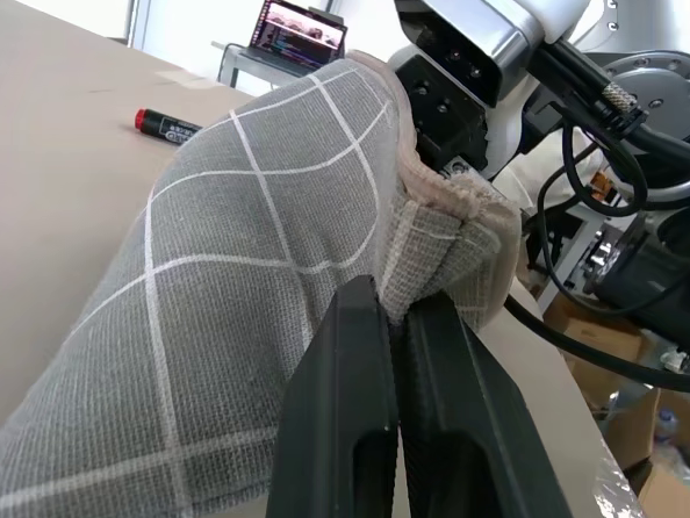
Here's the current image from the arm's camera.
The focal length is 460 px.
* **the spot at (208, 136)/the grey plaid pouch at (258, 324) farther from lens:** the spot at (208, 136)
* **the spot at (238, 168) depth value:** 5.4 in
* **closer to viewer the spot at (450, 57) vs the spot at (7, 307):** the spot at (450, 57)
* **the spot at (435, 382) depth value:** 2.5 in
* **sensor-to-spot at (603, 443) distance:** 8.9 in
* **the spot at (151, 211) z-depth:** 5.1 in
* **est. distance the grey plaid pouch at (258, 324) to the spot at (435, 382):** 2.0 in
